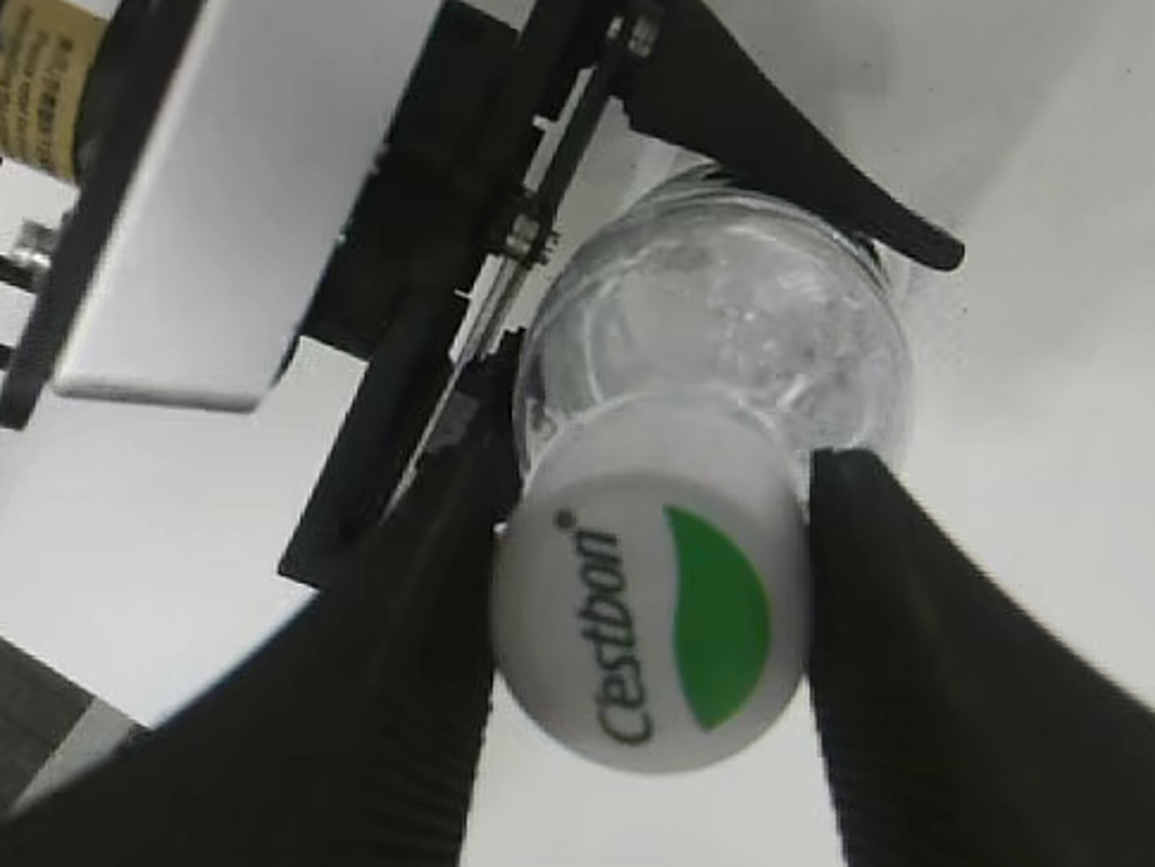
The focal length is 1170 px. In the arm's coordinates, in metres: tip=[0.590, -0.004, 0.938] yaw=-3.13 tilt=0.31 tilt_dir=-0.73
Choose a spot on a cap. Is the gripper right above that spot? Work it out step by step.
Cap: pixel (648, 601)
Spot straight below the gripper: (656, 536)
Error right in the picture ~ 0.004 m
Error up in the picture ~ 0.003 m
Picture right, in the arm's axes = (cos(yaw), sin(yaw)) = (cos(-3.13), sin(-3.13)) = (-1.000, -0.012)
Picture up, in the arm's axes = (-sin(yaw), cos(yaw)) = (0.012, -1.000)
Move = error right * picture right + error up * picture up = 0.004 * (-1.000, -0.012) + 0.003 * (0.012, -1.000) = (-0.004, -0.003) m
Target = tip + move = (0.590, -0.004) + (-0.004, -0.003) = (0.586, -0.007) m
Length of the move = sqrt((-0.004)**2 + (-0.003)**2) = 0.005 m
Lined up (within 0.02 m)? 0.005 < 0.02, so yes
